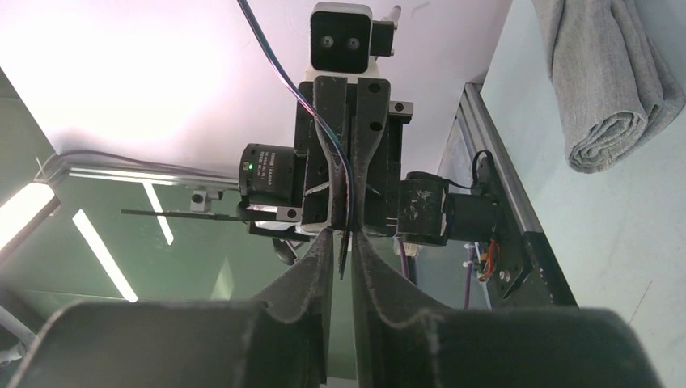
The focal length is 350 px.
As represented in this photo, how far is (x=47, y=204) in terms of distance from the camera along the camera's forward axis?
2.500 feet

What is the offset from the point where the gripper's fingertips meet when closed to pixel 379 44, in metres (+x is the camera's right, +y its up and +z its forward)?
(0.026, 0.123, 0.097)

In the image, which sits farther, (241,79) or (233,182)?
(233,182)

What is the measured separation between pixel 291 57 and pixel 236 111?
0.182 meters

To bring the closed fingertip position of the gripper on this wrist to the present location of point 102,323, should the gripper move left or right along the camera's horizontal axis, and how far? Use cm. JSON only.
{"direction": "left", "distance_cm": 2.1}

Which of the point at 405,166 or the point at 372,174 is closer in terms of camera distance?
the point at 372,174

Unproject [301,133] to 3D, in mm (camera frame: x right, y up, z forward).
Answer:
(-30, 40, 231)

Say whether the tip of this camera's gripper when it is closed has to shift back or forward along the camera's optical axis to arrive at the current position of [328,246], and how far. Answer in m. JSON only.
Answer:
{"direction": "back", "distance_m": 0.030}

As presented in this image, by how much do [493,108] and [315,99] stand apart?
0.389 meters

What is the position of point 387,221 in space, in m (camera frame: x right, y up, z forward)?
(0.027, -0.017, 0.223)

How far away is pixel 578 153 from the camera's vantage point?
0.265m

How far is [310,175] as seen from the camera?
219 millimetres

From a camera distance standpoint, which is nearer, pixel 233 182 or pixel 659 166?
pixel 659 166

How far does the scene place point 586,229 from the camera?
0.954 feet

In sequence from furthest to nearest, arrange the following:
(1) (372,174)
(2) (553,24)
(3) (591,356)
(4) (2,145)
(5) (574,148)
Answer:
(4) (2,145), (2) (553,24), (5) (574,148), (1) (372,174), (3) (591,356)

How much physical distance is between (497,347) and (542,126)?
16.17 inches

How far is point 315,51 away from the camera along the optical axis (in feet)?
0.803

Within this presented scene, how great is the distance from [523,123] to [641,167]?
0.630ft

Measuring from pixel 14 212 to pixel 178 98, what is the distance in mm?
405

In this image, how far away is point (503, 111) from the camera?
18.93 inches

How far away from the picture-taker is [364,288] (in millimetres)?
86

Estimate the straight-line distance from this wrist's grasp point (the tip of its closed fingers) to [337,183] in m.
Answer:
0.024

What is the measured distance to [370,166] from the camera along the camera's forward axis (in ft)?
0.728

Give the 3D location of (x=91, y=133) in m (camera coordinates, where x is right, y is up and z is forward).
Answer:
(-0.619, 0.147, 0.837)

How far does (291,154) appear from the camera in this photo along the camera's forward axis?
308mm

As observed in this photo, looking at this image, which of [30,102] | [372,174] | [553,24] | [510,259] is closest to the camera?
[372,174]

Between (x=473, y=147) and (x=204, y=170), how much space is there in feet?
2.141
